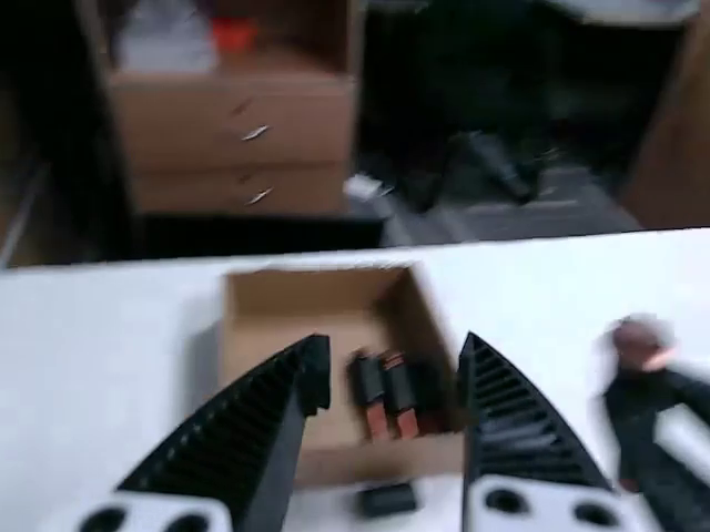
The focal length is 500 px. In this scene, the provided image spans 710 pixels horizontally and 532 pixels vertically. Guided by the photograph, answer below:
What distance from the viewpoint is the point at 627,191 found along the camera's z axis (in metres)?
2.12

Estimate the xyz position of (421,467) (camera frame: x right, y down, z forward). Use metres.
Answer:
(0.041, 0.127, 0.316)

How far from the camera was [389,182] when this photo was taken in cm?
207.3

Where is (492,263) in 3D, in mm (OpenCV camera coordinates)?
(147, -3, 540)

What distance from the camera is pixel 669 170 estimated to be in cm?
187.6

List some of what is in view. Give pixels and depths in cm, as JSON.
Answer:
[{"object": "loose sleeve", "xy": [388, 499], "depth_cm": 29.5}, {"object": "cardboard box", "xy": [311, 294], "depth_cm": 42.2}]

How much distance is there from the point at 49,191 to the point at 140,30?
0.60 meters

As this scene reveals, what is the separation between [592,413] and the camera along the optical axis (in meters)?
0.39

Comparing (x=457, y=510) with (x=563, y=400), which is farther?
(x=563, y=400)

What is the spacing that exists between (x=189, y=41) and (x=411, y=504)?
124.6cm

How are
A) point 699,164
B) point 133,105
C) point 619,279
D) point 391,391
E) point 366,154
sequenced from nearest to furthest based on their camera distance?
point 391,391, point 619,279, point 133,105, point 699,164, point 366,154

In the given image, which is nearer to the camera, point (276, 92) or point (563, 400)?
point (563, 400)

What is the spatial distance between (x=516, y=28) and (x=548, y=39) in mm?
140

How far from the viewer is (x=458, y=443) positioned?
305 mm

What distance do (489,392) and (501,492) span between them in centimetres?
3.2

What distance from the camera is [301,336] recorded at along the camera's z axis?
41.2 cm

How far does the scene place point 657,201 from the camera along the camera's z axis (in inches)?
76.41

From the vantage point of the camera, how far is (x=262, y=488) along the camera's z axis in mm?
86
